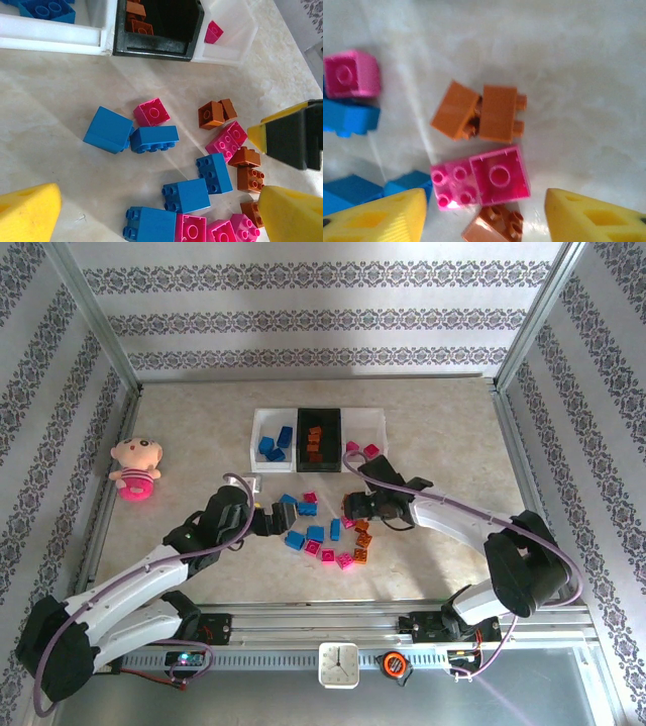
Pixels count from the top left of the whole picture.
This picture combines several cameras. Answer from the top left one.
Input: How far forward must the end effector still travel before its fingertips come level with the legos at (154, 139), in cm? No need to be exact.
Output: 12 centimetres.
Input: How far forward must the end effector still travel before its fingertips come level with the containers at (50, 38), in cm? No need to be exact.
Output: 14 centimetres.
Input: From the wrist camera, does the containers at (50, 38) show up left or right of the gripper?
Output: Left.
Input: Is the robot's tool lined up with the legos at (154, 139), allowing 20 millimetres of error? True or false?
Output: False.
